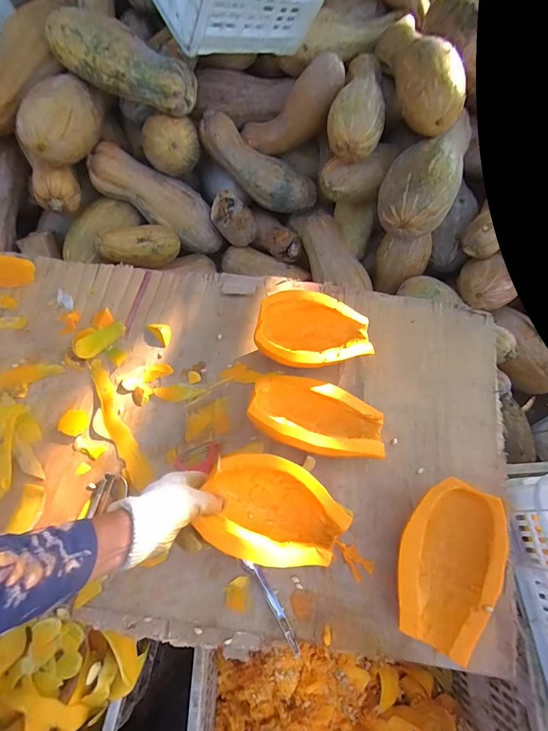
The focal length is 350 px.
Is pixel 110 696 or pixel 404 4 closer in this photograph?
pixel 110 696

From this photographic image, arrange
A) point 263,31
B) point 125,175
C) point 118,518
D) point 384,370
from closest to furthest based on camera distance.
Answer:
point 118,518 → point 384,370 → point 263,31 → point 125,175

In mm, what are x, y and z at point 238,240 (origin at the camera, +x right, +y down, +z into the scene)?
(-98, -332, 969)

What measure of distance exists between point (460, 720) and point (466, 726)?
0.011 m

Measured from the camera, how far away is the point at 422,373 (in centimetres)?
60.8

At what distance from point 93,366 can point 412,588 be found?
587mm

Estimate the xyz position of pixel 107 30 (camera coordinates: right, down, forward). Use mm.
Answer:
(-319, -635, 703)

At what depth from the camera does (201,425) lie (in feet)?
1.841

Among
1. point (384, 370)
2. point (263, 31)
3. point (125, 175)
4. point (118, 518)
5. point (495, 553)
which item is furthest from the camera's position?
point (125, 175)

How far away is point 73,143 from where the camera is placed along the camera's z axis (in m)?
0.741

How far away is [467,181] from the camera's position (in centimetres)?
92.2

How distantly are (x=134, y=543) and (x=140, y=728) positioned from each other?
563 mm

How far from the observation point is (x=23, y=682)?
440 mm

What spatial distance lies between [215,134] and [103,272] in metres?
0.446

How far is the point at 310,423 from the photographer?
556 millimetres

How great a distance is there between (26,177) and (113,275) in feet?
1.649

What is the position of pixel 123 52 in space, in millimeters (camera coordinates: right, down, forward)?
(-293, -603, 713)

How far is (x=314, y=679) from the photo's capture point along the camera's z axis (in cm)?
55.8

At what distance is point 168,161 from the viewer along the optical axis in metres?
0.825

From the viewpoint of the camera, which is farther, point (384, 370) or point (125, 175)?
point (125, 175)

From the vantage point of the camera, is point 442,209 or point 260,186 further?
point 260,186

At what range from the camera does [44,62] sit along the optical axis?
2.515ft

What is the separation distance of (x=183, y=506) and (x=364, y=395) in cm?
34.8
